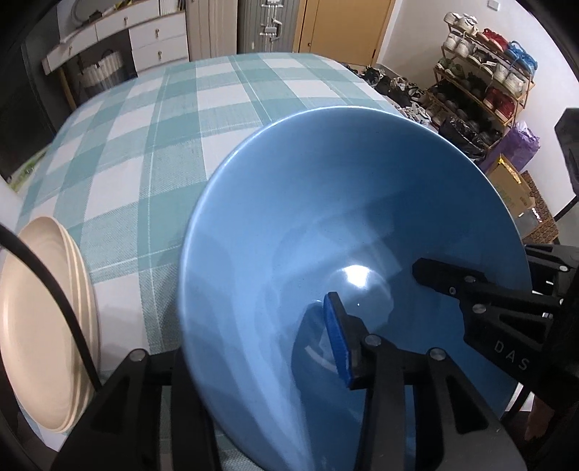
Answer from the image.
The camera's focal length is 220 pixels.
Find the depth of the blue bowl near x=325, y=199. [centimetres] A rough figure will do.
~13 centimetres
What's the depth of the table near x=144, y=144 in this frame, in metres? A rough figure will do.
~0.22 metres
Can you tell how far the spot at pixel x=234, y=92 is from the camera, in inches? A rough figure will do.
~11 inches
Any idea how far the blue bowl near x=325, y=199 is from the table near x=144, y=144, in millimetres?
~244 millimetres
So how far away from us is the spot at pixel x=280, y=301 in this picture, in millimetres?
~124 millimetres
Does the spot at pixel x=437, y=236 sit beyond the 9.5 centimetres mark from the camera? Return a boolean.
True
